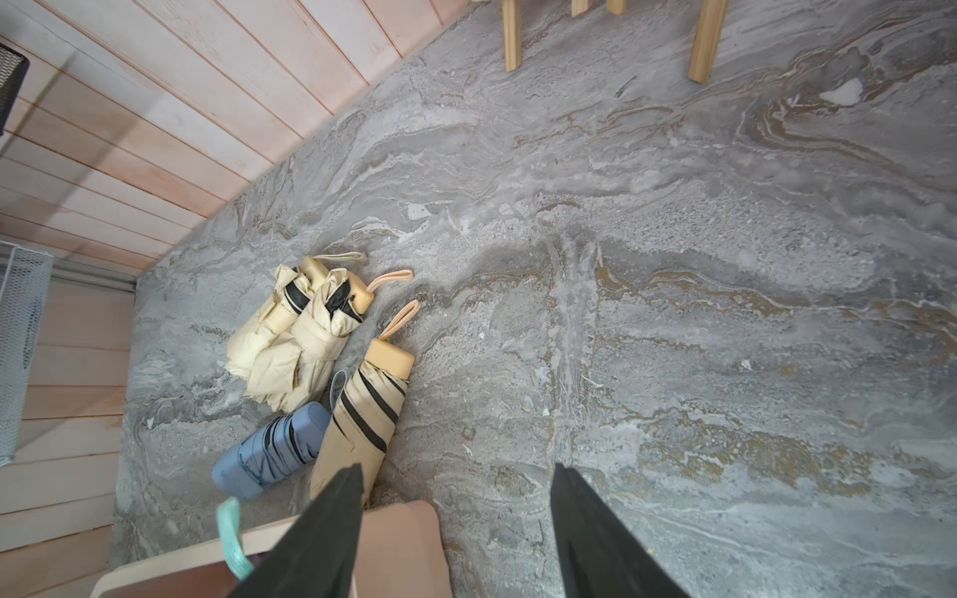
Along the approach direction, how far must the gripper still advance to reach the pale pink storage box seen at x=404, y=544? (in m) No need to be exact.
about 0.09 metres
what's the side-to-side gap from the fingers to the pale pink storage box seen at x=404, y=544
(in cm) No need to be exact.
left: 4 centimetres
